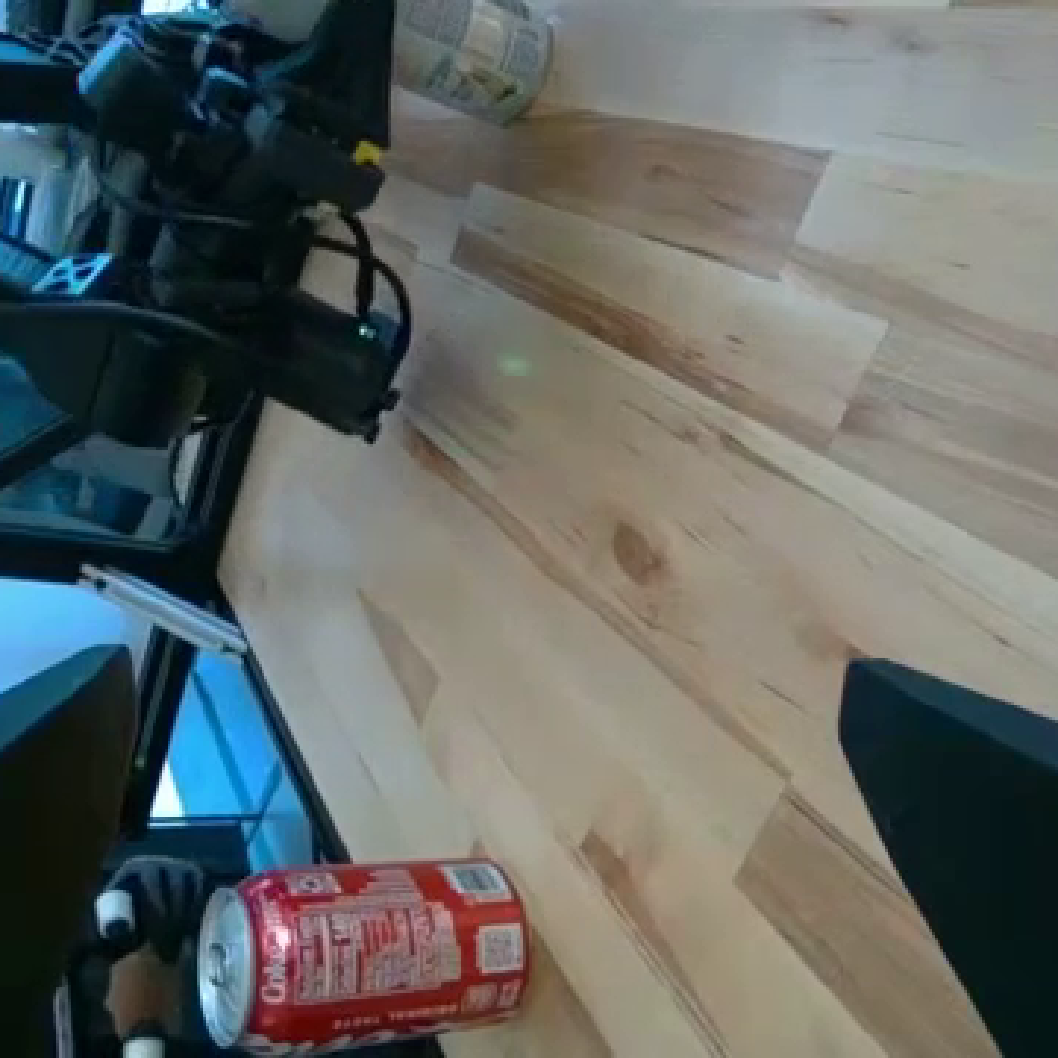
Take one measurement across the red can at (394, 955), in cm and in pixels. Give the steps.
Physical span ≈ 12.9 cm
Edges: (202, 967), (527, 948)
Span in the image = sqrt((527 - 202)^2 + (967 - 948)^2) = 326 px
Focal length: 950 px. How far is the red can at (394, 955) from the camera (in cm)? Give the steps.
Distance from the camera = focal length * physical span / span in the image = 950 * 12.9 / 326 = 37.6 cm
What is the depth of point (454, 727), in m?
0.46
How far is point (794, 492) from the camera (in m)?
0.31
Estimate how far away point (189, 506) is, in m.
0.86
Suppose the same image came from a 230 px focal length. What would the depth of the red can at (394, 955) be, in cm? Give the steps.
Distance from the camera = focal length * physical span / span in the image = 230 * 12.9 / 326 = 9.1 cm
